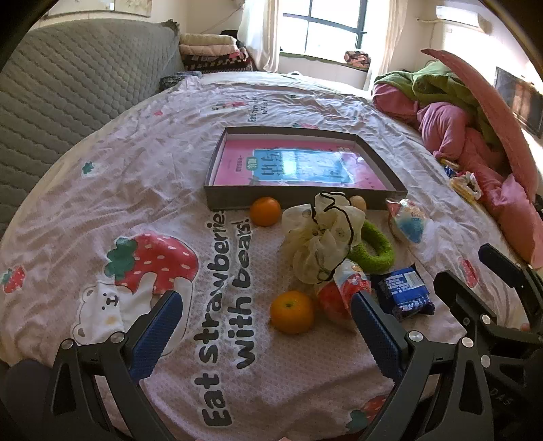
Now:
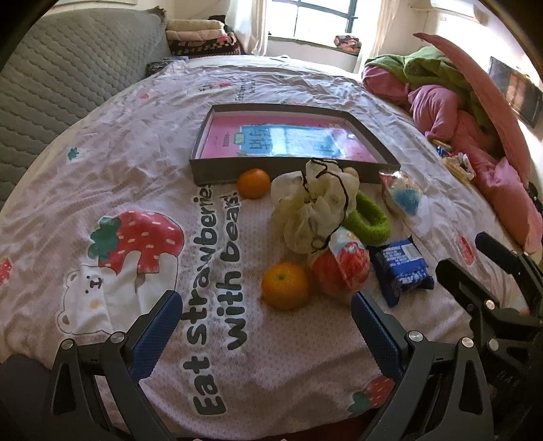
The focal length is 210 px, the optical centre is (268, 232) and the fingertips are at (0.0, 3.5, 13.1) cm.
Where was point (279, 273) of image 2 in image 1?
[287, 301]
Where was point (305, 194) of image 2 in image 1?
[314, 226]
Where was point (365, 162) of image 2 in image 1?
[373, 189]
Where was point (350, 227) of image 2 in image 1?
[355, 259]
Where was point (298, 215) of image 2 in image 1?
[307, 247]
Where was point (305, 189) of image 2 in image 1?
[314, 221]
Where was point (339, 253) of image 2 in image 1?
[343, 285]
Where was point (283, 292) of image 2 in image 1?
[290, 318]
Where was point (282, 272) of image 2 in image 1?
[290, 300]
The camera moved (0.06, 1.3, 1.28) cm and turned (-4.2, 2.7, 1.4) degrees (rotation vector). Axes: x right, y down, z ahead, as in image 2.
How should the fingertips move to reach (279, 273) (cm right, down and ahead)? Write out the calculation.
Same point in image 1: (287, 301)
Lens distortion: too large to triangulate
Depth ≈ 16.4 cm
Right of the camera = (x − centre x) × depth / focal length = (279 − 268) × 16.4 / 210 = 0.9 cm
Down from the camera = (y − centre y) × depth / focal length = (273 − 232) × 16.4 / 210 = 3.2 cm
Offset = (right, down, depth) − fingertips = (0.9, 3.2, 16.4) − (0.0, 3.5, 13.1) = (0.9, -0.3, 3.3) cm
If I closed now, would that point be between the fingertips? no
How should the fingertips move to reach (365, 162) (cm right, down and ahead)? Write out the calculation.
Same point in image 1: (373, 189)
Lens distortion: too large to triangulate
Depth ≈ 25.3 cm
Right of the camera ≈ 13.3 cm
Down from the camera ≈ -9.6 cm
Offset = (right, down, depth) − fingertips = (13.3, -9.6, 25.3) − (0.0, 3.5, 13.1) = (13.3, -13.1, 12.2) cm
If I closed now, would that point be between the fingertips? no
